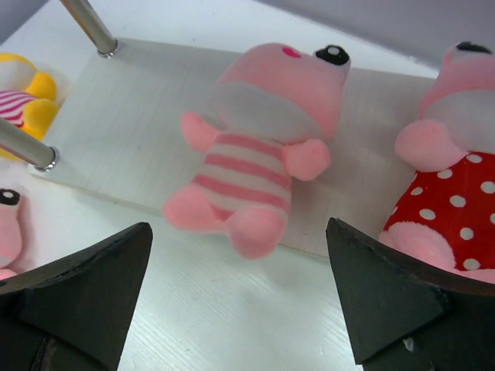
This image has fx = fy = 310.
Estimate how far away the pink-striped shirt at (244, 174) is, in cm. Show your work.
Real size ≈ 6.9 cm
Endpoints: (194, 178), (285, 171)
Apparent size = √((285 − 194)² + (178 − 171)²) = 91 px
Depth = focal length × real size ÷ apparent size = 310 × 6.9 ÷ 91 = 23.5 cm
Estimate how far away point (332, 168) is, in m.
0.277
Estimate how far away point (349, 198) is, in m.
0.265
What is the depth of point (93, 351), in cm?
9.3
